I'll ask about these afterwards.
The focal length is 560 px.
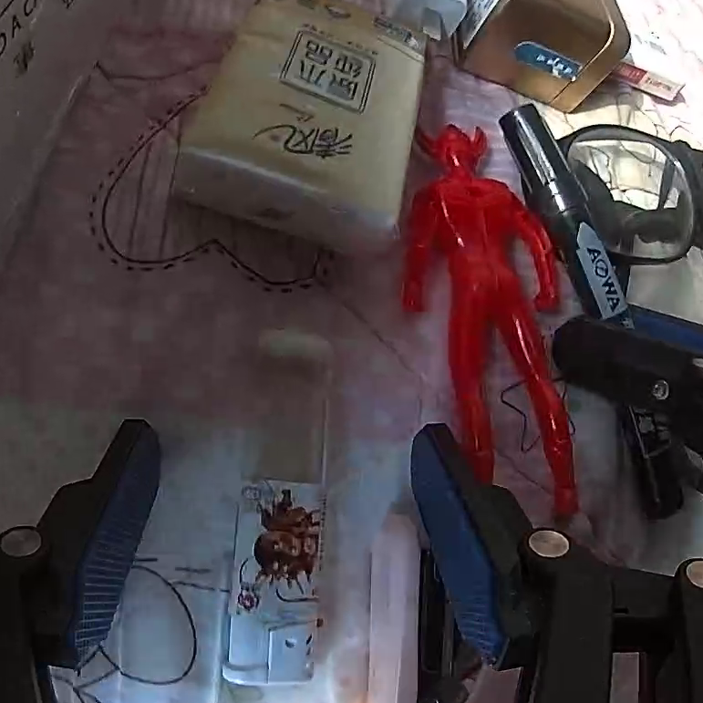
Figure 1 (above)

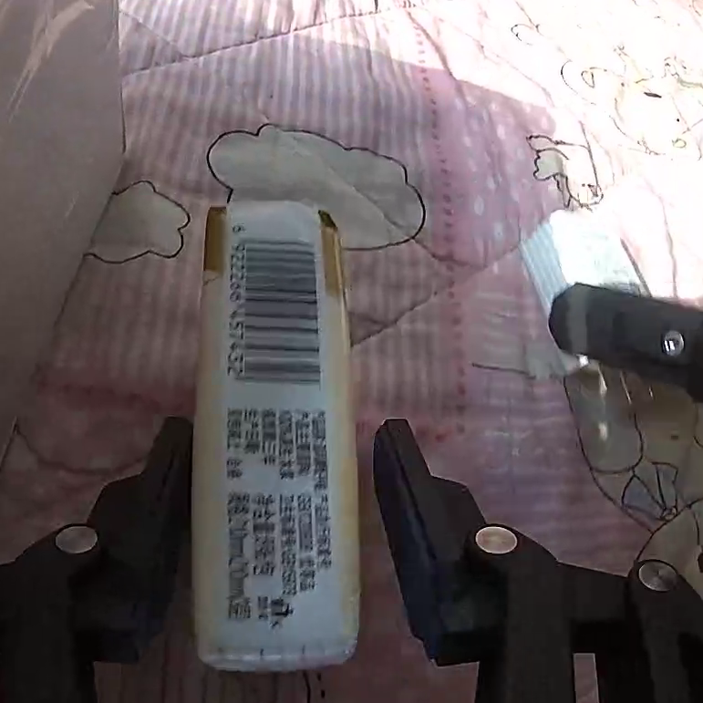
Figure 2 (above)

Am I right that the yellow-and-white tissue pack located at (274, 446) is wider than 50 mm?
no

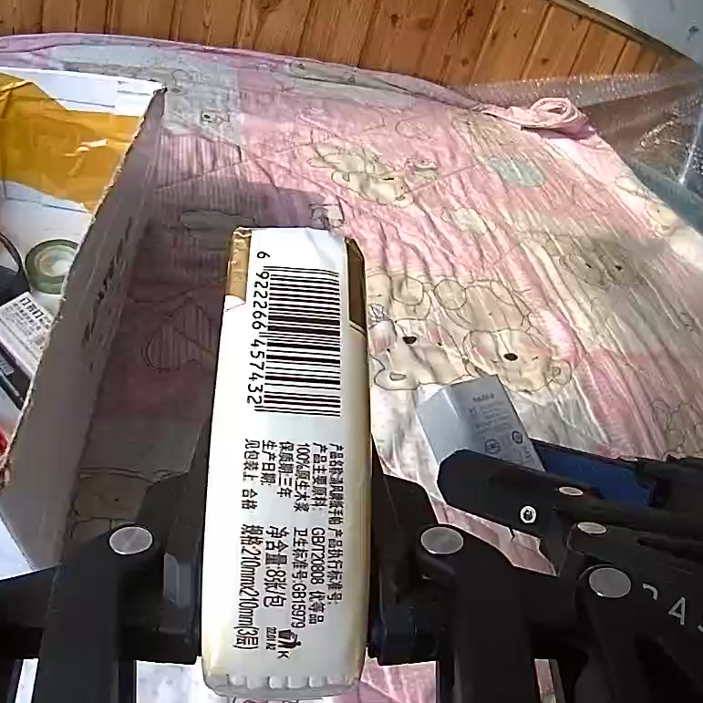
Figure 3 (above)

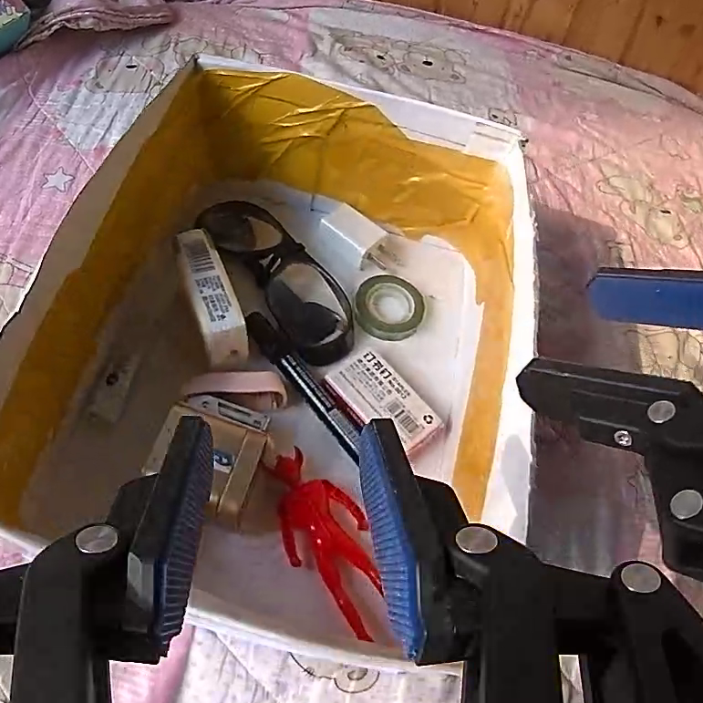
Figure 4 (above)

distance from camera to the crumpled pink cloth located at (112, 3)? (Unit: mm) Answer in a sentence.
The crumpled pink cloth located at (112, 3) is at a depth of 572 mm.

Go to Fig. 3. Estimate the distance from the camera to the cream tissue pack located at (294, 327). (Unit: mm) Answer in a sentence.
The distance from the camera to the cream tissue pack located at (294, 327) comes out to 88 mm.

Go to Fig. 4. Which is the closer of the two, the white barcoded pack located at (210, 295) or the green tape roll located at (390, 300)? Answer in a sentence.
When the white barcoded pack located at (210, 295) and the green tape roll located at (390, 300) are compared by distance to the camera, the closer is the white barcoded pack.

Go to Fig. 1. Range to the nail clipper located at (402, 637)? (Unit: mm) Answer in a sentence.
The photo places the nail clipper located at (402, 637) at a depth of 97 mm.

